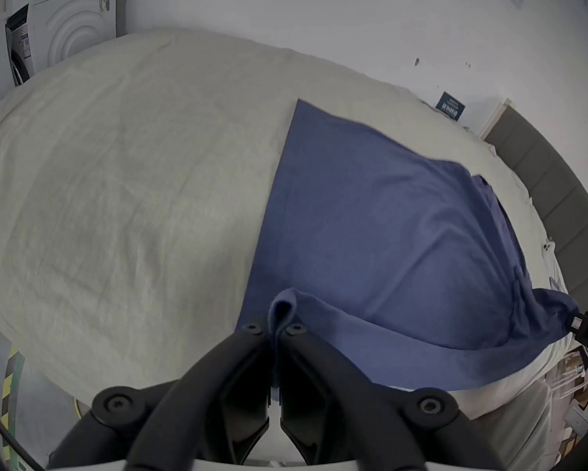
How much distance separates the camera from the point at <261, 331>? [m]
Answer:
Around 0.091 meters
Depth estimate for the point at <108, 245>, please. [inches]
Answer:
Around 6.1 inches
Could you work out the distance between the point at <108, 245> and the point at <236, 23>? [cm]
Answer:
Around 113.6 centimeters
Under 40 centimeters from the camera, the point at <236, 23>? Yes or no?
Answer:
No
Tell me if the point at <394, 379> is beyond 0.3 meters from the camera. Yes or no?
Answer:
No
